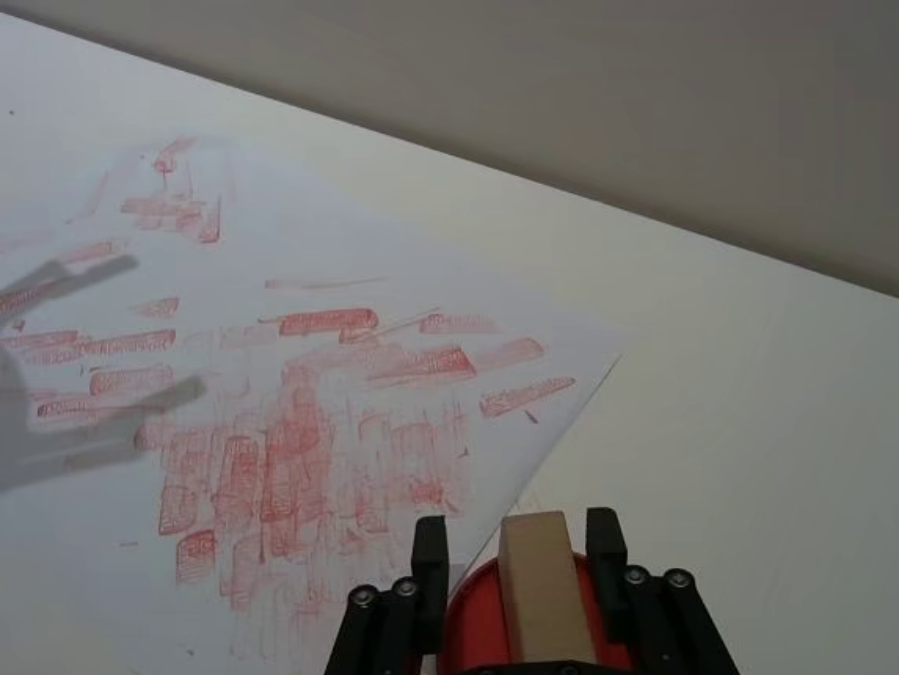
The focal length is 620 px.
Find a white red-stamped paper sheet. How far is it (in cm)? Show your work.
Position in the image: (256, 377)
Endpoints: (61, 582), (392, 221)
Size in the image = sqrt((392 - 61)**2 + (582 - 221)**2) = 490 px
Real size ~ 20.7 cm
Distance = focal length * real size / size in the image = 620 * 20.7 / 490 = 26.2 cm
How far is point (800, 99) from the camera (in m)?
0.262
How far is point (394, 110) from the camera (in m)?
0.361
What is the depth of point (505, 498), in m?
0.229
